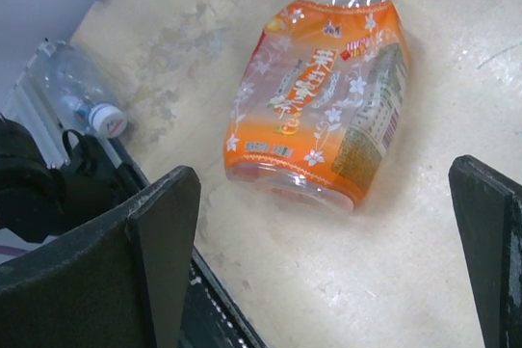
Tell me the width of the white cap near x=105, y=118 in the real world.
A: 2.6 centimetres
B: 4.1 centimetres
B: 4.1 centimetres
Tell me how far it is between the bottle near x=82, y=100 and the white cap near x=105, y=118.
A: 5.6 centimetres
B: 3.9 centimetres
A: 5.6 centimetres
